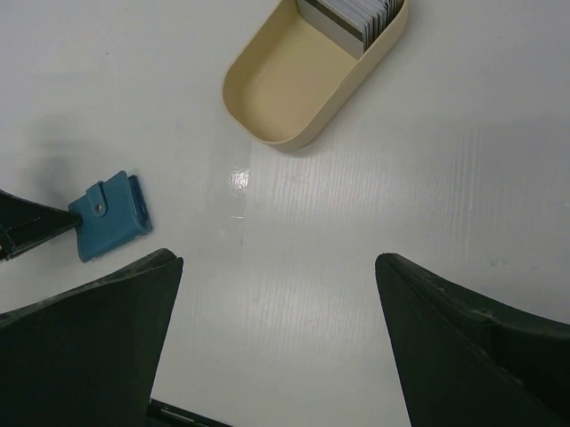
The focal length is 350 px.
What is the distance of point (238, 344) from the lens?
362 mm

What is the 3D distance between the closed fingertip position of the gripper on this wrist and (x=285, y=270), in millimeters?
204

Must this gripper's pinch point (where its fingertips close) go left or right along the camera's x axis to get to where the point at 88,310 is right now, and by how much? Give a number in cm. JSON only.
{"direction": "left", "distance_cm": 4.2}

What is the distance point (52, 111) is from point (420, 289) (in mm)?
532

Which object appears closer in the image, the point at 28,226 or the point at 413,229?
the point at 413,229

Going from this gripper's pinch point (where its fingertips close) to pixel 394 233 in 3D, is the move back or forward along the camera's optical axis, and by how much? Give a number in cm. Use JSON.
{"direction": "forward", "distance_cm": 16.7}

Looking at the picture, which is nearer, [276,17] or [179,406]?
[276,17]

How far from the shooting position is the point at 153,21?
417mm

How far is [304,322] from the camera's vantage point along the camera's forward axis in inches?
13.39

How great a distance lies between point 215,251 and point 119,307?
0.283 m

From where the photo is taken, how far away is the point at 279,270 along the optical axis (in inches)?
13.82

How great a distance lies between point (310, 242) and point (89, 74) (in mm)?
362

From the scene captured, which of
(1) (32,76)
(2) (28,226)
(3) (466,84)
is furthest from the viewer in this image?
(1) (32,76)

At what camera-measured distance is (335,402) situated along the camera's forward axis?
32.7 centimetres

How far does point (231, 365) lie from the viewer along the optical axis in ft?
1.195

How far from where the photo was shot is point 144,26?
421 millimetres

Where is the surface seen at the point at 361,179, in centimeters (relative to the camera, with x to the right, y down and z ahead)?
(7.3, -3.0, 32.8)

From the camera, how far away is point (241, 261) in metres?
0.365

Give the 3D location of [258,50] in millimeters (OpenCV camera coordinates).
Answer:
(-24, -158, 342)

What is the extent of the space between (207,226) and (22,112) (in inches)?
13.44

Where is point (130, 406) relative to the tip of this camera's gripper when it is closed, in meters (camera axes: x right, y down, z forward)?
(-0.042, 0.039, -0.048)

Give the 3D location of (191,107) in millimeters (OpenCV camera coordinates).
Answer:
(-102, -117, 393)

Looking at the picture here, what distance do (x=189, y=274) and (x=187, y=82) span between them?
0.217 metres

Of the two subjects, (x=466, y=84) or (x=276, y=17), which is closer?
(x=466, y=84)

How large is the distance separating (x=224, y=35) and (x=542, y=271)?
38.0cm

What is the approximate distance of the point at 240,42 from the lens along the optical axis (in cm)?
37.7

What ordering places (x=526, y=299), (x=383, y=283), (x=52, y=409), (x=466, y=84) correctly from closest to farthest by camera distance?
1. (x=52, y=409)
2. (x=383, y=283)
3. (x=526, y=299)
4. (x=466, y=84)
